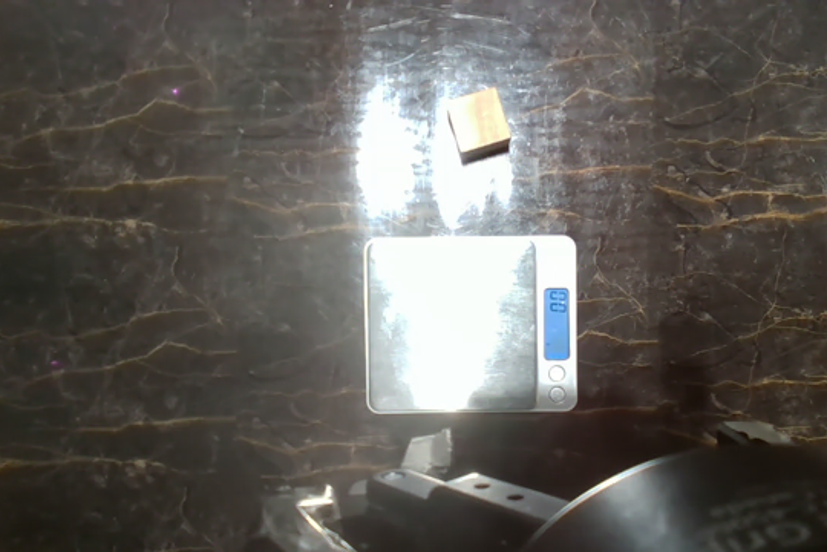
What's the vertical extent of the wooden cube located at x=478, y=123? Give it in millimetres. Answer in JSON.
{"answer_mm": 27}

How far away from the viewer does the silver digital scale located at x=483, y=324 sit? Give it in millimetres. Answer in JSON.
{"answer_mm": 418}

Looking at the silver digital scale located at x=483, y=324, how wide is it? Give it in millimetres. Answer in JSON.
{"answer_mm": 126}

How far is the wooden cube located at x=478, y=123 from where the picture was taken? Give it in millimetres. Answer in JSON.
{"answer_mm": 394}

